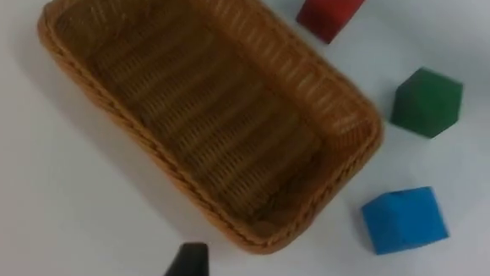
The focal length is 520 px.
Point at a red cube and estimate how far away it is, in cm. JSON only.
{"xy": [333, 2], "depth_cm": 55.3}
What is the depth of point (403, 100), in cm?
55.3
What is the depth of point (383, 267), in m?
0.496
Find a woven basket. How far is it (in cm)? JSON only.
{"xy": [258, 129], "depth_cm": 51.6}
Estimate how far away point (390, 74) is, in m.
0.593
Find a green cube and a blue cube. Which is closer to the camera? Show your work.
Green cube: at (428, 97), depth ≈ 52.7 cm
Blue cube: at (402, 220), depth ≈ 46.5 cm
Depths: 46.5 < 52.7
Closer to the camera: blue cube
